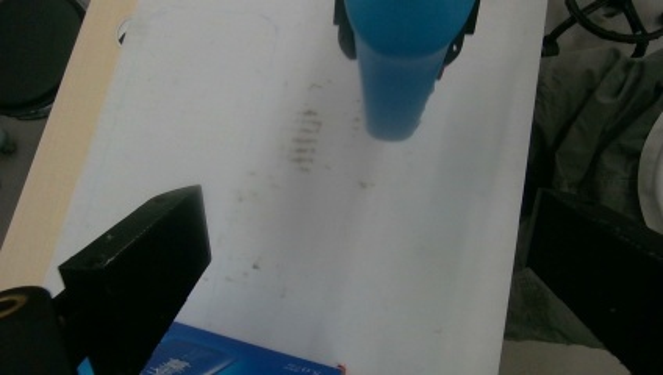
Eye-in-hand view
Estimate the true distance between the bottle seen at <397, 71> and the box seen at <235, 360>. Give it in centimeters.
28.7
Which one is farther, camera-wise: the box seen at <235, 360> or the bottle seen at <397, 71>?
box
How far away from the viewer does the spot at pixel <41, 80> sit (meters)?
0.770
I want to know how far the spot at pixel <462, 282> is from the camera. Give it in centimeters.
34.0
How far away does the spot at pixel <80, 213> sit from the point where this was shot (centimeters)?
40.3
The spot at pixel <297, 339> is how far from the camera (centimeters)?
34.8
